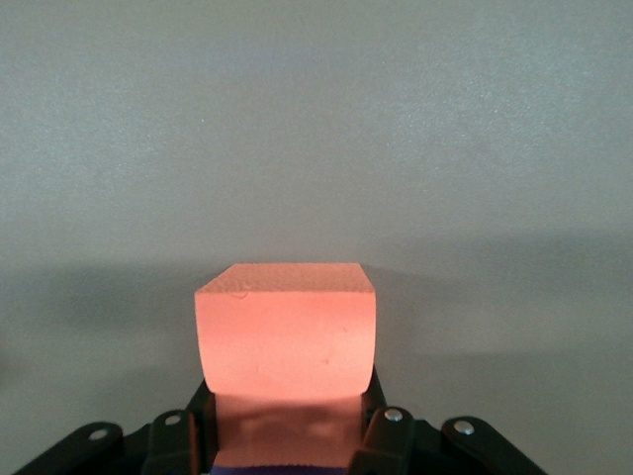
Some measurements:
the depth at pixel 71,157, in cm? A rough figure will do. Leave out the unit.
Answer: 18
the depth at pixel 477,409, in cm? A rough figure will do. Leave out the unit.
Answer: 19
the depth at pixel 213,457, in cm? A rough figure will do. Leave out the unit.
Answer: 13
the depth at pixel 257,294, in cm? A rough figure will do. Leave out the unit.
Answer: 12
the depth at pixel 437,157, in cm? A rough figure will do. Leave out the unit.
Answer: 18
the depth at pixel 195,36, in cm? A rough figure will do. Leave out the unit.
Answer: 17
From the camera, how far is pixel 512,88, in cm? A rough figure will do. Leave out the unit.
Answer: 18
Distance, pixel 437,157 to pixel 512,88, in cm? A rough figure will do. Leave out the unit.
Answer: 5
